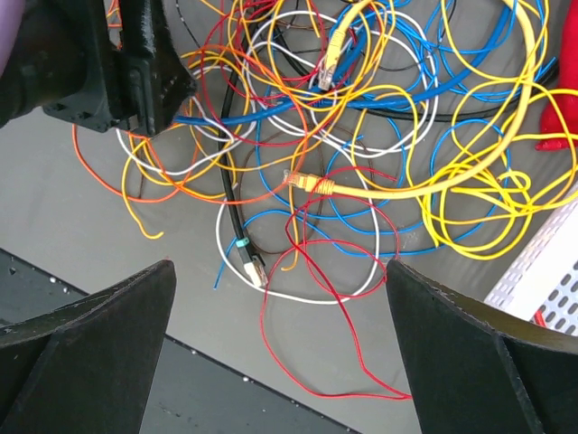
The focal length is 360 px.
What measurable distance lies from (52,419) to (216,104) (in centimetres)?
26.9

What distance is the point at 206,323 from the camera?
320 millimetres

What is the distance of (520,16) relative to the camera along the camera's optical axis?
265mm

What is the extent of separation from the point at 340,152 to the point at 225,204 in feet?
0.36

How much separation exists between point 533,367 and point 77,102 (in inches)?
9.59

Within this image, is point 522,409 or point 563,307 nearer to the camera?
point 522,409

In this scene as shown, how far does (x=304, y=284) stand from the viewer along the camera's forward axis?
30.9 cm

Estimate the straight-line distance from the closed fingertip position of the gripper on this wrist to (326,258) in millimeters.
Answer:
161

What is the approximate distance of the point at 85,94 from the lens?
7.94 inches

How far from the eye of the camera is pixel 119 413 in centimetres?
9.8

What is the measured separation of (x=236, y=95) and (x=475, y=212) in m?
0.22

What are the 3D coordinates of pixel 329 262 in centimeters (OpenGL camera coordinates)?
(3.5, -3.7, -30.6)

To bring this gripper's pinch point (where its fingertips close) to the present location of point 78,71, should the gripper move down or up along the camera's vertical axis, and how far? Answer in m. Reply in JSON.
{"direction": "up", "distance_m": 0.099}

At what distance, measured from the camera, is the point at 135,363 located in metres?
0.11

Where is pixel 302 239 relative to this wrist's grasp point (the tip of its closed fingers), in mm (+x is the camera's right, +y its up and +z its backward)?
(15, 4, -157)

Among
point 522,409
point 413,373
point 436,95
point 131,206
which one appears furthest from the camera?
point 131,206

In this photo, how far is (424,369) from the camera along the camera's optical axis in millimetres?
109

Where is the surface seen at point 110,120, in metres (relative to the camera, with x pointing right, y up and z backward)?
(-0.106, 0.059, -0.208)

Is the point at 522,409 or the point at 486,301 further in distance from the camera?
the point at 486,301

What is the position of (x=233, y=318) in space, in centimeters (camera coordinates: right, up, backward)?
(-5.0, -8.8, -31.8)

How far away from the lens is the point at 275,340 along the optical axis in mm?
316

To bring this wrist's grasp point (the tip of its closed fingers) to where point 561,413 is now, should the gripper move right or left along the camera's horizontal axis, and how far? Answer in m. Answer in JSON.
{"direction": "right", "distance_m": 0.049}

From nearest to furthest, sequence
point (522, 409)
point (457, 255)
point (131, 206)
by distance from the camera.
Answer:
point (522, 409) < point (457, 255) < point (131, 206)

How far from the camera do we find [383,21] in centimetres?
28.2

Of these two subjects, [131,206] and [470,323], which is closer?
[470,323]

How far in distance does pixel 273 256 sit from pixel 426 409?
0.21m

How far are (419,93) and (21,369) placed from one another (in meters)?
0.29
